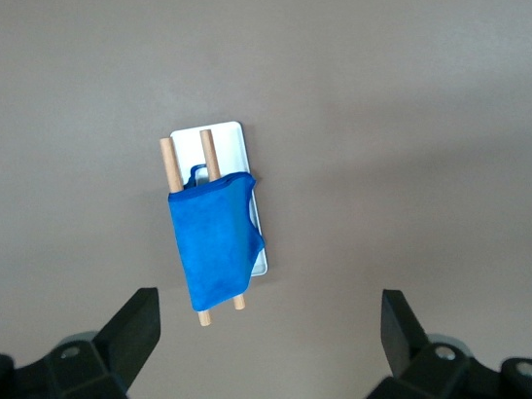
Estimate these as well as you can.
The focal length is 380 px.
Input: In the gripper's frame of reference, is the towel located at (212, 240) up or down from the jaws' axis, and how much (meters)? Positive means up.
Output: -0.052
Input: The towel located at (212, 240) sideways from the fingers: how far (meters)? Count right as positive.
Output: -0.092
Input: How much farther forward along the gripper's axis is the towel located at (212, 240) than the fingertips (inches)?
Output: 11.7
